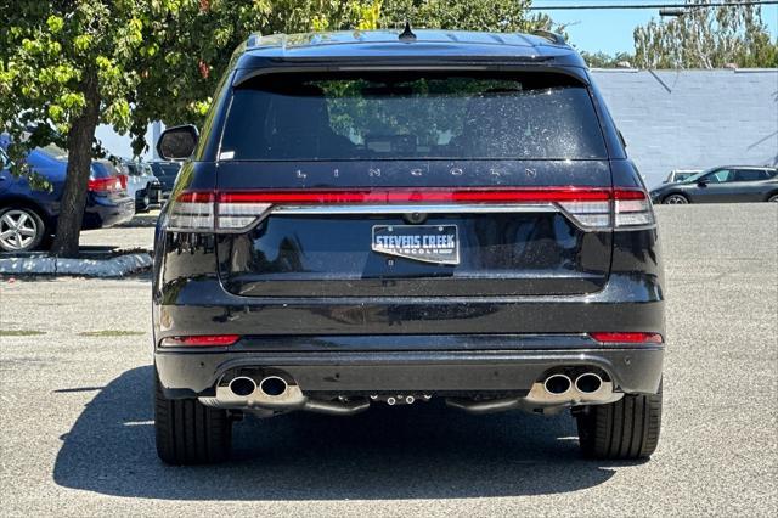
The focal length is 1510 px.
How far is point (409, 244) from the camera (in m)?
5.715
